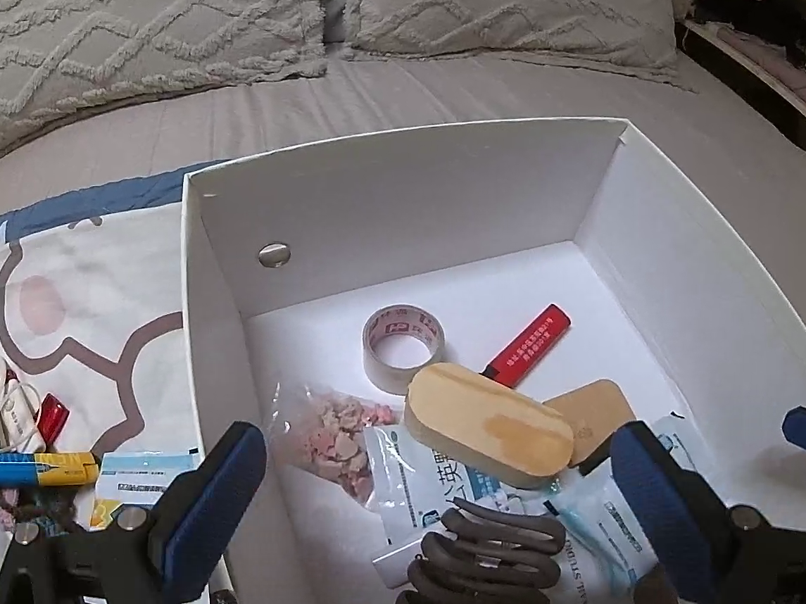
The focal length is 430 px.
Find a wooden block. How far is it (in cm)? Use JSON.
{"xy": [457, 411], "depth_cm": 19.8}
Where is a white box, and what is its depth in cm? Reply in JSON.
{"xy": [483, 224], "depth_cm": 27.3}
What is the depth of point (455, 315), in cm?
27.4
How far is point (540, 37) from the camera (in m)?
0.573
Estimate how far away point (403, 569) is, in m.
0.175
